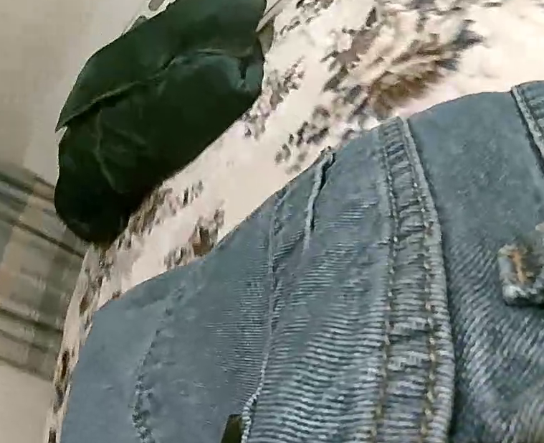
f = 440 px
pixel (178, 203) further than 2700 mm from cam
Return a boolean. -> False
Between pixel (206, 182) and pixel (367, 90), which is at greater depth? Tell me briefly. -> Pixel (206, 182) is deeper.
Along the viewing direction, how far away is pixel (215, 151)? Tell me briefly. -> Approximately 1238 mm.
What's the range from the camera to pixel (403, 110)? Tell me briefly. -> Depth: 648 mm.
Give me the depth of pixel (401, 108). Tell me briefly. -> Close to 655 mm.
